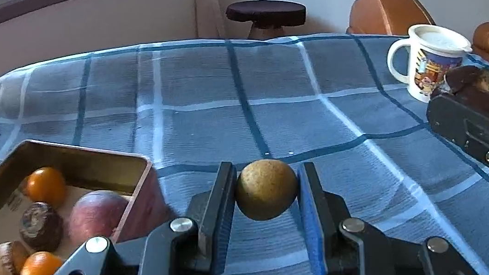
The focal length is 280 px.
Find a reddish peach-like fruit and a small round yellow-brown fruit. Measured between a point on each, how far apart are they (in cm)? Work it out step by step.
Reddish peach-like fruit: at (97, 215), depth: about 13.4 cm
Small round yellow-brown fruit: at (266, 190), depth: about 10.5 cm
Difference in the image plane: about 10.3 cm
Depth difference = 13.4 - 10.5 = 2.9 cm
Total distance = sqrt(difference in the image plane^2 + depth difference^2) = sqrt(10.3^2 + 2.9^2) = 10.7 cm
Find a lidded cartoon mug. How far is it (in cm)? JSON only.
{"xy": [430, 67], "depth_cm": 34.4}
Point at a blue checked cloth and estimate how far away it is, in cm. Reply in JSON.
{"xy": [214, 102], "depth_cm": 33.9}
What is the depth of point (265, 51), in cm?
40.2
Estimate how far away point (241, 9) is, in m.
2.077
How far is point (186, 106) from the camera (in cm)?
32.8
